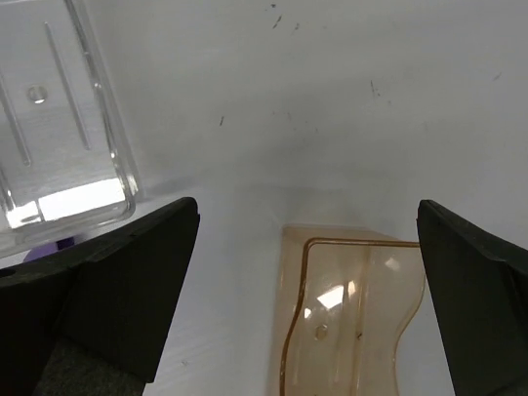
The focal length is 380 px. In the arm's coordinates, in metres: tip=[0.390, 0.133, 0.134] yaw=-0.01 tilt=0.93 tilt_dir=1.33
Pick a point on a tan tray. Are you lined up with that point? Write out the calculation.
Tan tray: at (351, 318)
Spot straight below the gripper: (262, 191)
Offset right in the image ≈ 0.068 m
Offset up in the image ≈ -0.097 m
Image right, in the arm's axes = (cos(yaw), sin(yaw)) = (cos(-0.01), sin(-0.01)) = (1.000, -0.010)
Image up, in the arm's axes = (-sin(yaw), cos(yaw)) = (0.010, 1.000)
Move = offset right × image right + offset up × image up = 0.068 × (1.000, -0.010) + (-0.097) × (0.010, 1.000) = (0.067, -0.098) m
Goal = tip + move = (0.390, 0.133) + (0.067, -0.098) = (0.457, 0.035) m
Length of the move = √(0.067² + (-0.098)²) = 0.119 m
Lined up (within 0.02 m)? 0.119 ≥ 0.02, so no
